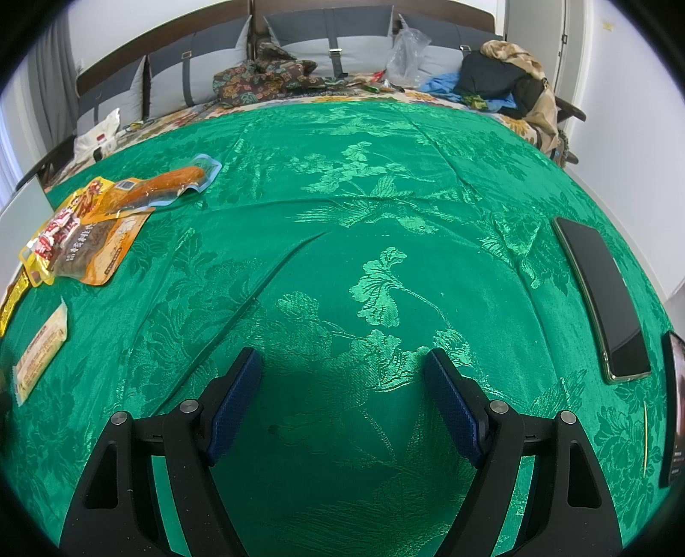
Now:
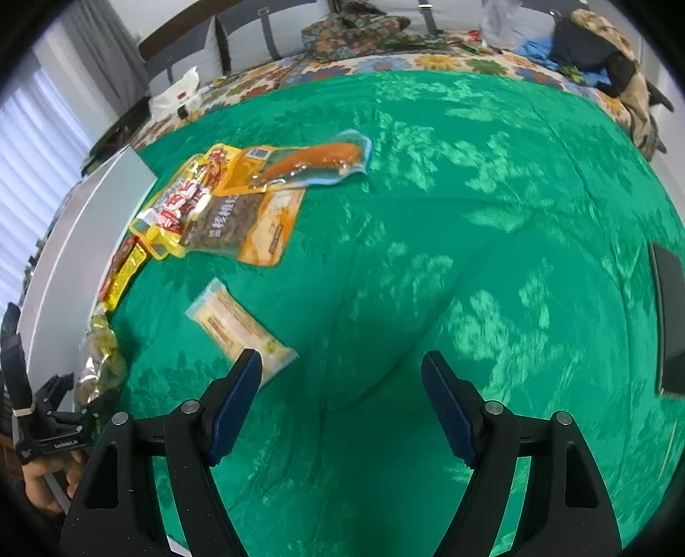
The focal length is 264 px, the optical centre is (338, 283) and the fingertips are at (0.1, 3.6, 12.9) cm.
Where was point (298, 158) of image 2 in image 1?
[148, 184]
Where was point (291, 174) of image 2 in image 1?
[139, 199]
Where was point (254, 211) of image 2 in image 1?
[105, 237]
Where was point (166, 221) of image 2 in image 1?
[41, 247]
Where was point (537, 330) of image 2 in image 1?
[379, 331]
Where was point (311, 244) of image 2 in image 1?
[137, 262]
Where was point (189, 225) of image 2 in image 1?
[57, 251]
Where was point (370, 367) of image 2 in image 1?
[160, 382]
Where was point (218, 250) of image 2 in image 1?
[72, 274]
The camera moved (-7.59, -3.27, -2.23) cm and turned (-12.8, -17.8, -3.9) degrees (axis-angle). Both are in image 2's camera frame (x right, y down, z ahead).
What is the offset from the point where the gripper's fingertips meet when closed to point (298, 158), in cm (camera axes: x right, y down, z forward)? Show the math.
Same point in image 1: (148, 184)
Lens distortion: too large to triangulate
Depth ≈ 24.5 cm
Right of the camera ≈ -4.1 cm
Down from the camera ≈ -12.8 cm
From the fingertips = (right, down, depth) - fingertips = (-4.1, -12.8, 24.5) - (0.1, 3.6, 12.9) = (-4.2, -16.4, 11.6) cm
Between the fingers? no
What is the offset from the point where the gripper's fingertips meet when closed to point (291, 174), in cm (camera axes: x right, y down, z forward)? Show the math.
Same point in image 1: (139, 199)
Lens distortion: too large to triangulate
Depth ≈ 24.2 cm
Right of the camera ≈ -4.7 cm
Down from the camera ≈ -10.8 cm
From the fingertips = (right, down, depth) - fingertips = (-4.7, -10.8, 24.2) - (0.1, 3.6, 12.9) = (-4.8, -14.4, 11.3) cm
Between the fingers? no
